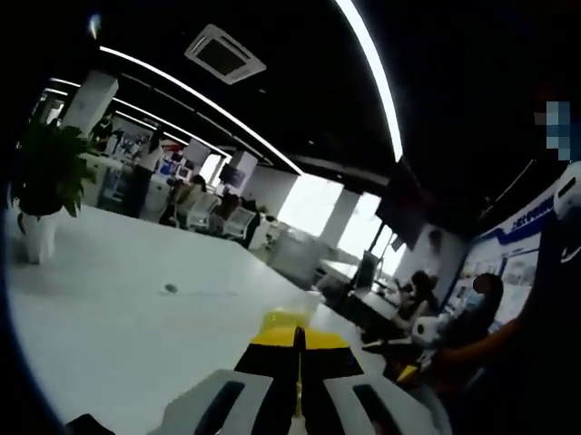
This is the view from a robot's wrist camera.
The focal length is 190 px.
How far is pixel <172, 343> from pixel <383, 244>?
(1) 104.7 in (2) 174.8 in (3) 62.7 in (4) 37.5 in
2
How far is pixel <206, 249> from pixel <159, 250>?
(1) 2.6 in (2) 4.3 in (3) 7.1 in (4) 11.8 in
4
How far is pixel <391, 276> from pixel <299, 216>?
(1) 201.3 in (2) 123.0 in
2
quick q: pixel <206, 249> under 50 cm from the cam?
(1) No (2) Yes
1
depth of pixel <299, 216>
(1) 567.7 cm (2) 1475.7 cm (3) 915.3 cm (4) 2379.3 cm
1
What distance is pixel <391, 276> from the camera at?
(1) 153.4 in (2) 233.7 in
1
